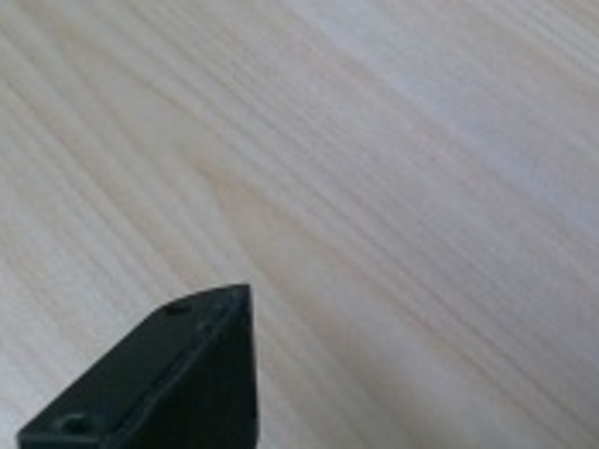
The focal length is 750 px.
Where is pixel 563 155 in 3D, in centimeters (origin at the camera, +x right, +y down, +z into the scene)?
(5.2, -1.4, 14.2)

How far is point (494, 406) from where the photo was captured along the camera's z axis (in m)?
0.126

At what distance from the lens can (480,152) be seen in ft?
0.478

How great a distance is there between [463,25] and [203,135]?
0.059 metres

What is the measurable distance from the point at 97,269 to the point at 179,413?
0.264ft

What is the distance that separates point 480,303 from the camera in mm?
134

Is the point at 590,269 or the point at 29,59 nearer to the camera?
the point at 590,269

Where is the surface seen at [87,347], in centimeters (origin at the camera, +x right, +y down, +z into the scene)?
(-3.8, 2.3, 14.7)

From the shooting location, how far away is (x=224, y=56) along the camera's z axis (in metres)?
0.168

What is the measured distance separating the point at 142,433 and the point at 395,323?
7.3 cm

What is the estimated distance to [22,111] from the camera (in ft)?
0.565

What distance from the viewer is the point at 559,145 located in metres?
0.143

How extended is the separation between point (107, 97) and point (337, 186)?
5.4cm

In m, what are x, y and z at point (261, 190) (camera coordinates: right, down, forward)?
(-0.007, -0.007, 0.153)

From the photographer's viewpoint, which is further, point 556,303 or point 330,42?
point 330,42

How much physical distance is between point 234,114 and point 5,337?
61mm

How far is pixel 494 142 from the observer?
146 mm

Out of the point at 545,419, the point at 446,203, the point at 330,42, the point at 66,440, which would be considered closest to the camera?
the point at 66,440

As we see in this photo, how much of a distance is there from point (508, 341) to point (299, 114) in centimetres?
6.4

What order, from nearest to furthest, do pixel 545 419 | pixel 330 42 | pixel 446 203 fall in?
pixel 545 419, pixel 446 203, pixel 330 42

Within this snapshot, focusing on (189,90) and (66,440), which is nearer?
(66,440)

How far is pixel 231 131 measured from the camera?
160 mm

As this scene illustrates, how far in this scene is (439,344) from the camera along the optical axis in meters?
0.132
